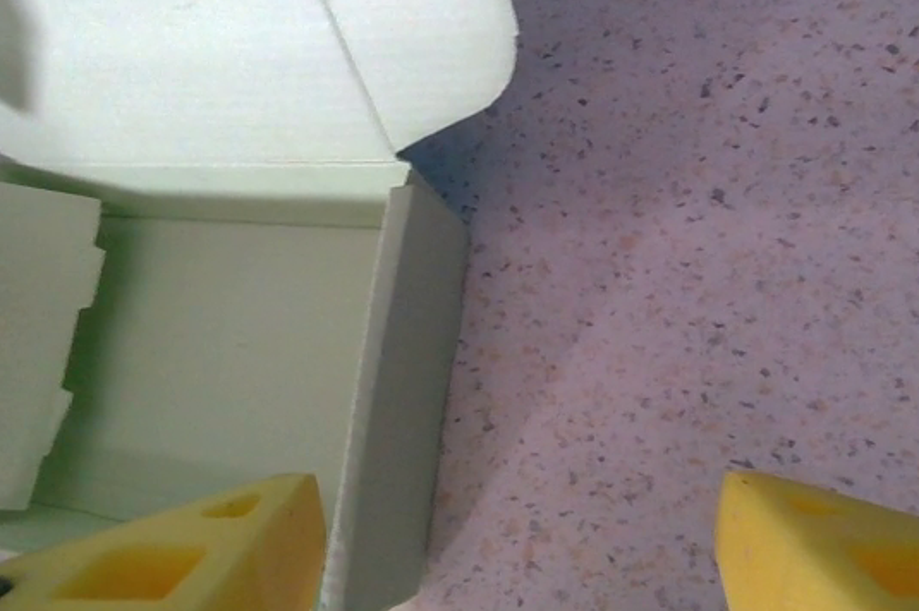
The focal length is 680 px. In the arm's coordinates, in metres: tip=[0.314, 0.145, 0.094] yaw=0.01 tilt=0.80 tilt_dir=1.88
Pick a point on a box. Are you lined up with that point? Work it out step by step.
Box: at (213, 35)
Where the gripper would land if lowered straight down: (612, 485)
Gap right in the picture ≈ -0.070 m
Gap up in the picture ≈ 0.096 m
Picture right, in the arm's axes = (cos(yaw), sin(yaw)) = (cos(0.01), sin(0.01)) = (1.000, 0.010)
Picture up, in the arm's axes = (-sin(yaw), cos(yaw)) = (-0.010, 1.000)
Move = gap right · picture right + gap up · picture up = -0.070 · (1.000, 0.010) + 0.096 · (-0.010, 1.000) = (-0.071, 0.095) m
New position = tip + move = (0.314, 0.145) + (-0.071, 0.095) = (0.243, 0.240) m
Length of the move = √((-0.071)² + 0.095²) = 0.119 m
Lined up (within 0.02 m)? 0.119 ≥ 0.02, so no
